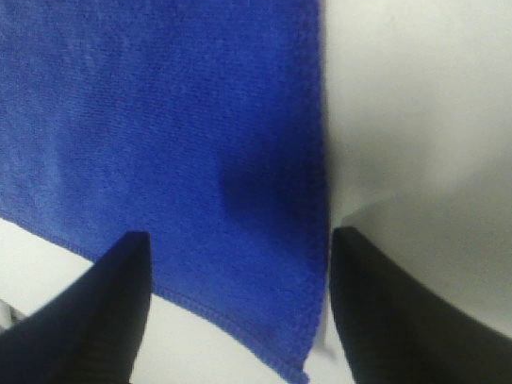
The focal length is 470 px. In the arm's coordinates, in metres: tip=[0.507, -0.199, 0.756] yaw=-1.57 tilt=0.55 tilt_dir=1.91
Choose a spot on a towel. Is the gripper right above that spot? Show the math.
Towel: pixel (125, 73)
Going straight down, the gripper lands at: (257, 241)
Gap right in the picture ~ -0.041 m
Gap up in the picture ~ 0.040 m
Picture right, in the arm's axes = (cos(yaw), sin(yaw)) = (cos(-1.57), sin(-1.57)) = (0.001, -1.000)
Picture up, in the arm's axes = (-sin(yaw), cos(yaw)) = (1.000, 0.001)
Move = gap right * picture right + gap up * picture up = -0.041 * (0.001, -1.000) + 0.040 * (1.000, 0.001) = (0.040, 0.041) m
Goal = tip + move = (0.507, -0.199) + (0.040, 0.041) = (0.547, -0.158) m
Distance to move = sqrt(0.040**2 + 0.041**2) = 0.057 m
Lined up (within 0.02 m)? 0.057 >= 0.02, so no
